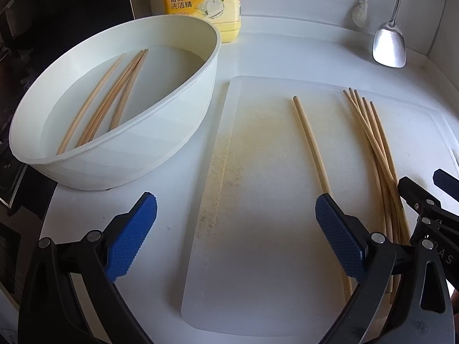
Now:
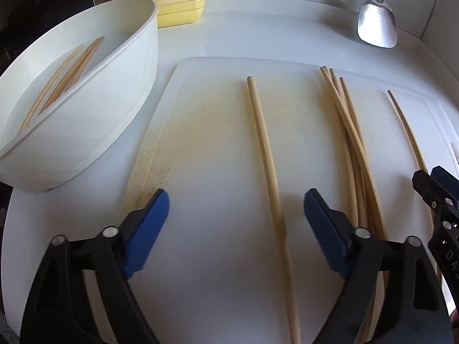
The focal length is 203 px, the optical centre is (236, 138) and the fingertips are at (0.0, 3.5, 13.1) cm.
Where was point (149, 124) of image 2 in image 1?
[214, 131]
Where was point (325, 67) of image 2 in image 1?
[351, 88]
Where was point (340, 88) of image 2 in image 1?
[362, 106]
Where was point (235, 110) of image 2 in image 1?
[287, 123]
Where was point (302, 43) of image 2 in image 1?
[328, 66]
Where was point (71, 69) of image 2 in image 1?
[120, 78]
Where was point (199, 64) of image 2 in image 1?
[249, 82]
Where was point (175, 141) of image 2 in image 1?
[244, 145]
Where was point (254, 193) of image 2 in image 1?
[309, 189]
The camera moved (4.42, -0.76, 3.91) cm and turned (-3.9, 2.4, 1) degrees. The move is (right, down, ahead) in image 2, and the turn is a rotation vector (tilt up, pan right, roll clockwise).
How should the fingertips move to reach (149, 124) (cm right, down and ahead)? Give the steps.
Match in image 1: (214, 131)
Lens distortion: too large to triangulate
Depth ≈ 16.5 cm
Right of the camera ≈ -7.6 cm
Down from the camera ≈ -1.2 cm
From the fingertips = (right, down, depth) − fingertips = (-7.6, -1.2, 16.5) − (0.0, 3.5, 13.1) = (-7.6, -4.7, 3.4) cm
Is that point where the fingertips would close? no
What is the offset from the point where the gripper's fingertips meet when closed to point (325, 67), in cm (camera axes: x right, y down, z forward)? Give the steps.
Match in image 1: (351, 88)
Lens distortion: too large to triangulate
Depth ≈ 19.5 cm
Right of the camera ≈ 9.7 cm
Down from the camera ≈ -7.8 cm
From the fingertips = (right, down, depth) − fingertips = (9.7, -7.8, 19.5) − (0.0, 3.5, 13.1) = (9.7, -11.3, 6.4) cm
Is that point where the fingertips would close? no
